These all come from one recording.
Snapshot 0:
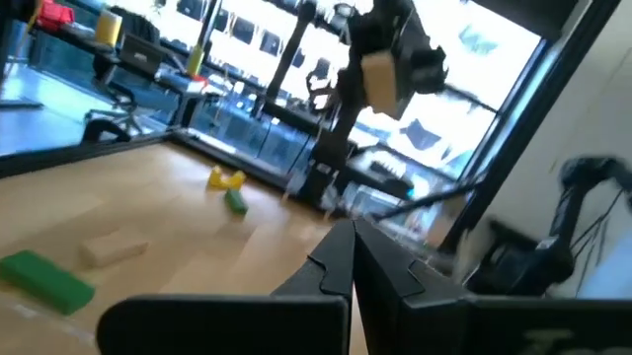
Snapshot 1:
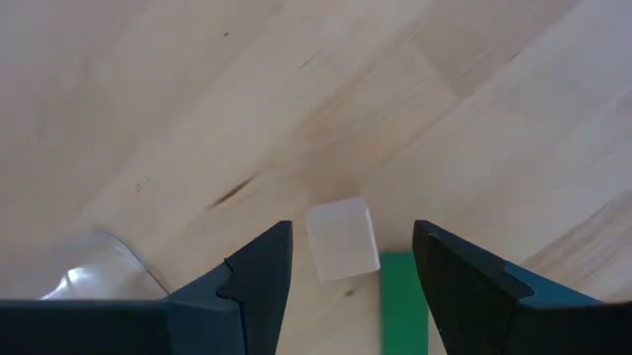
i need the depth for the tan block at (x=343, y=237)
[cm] 16.8 cm
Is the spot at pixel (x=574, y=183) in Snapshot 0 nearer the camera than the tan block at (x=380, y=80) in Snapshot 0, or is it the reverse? the tan block at (x=380, y=80) in Snapshot 0
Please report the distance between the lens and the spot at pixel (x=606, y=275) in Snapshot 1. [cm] 19.4 cm
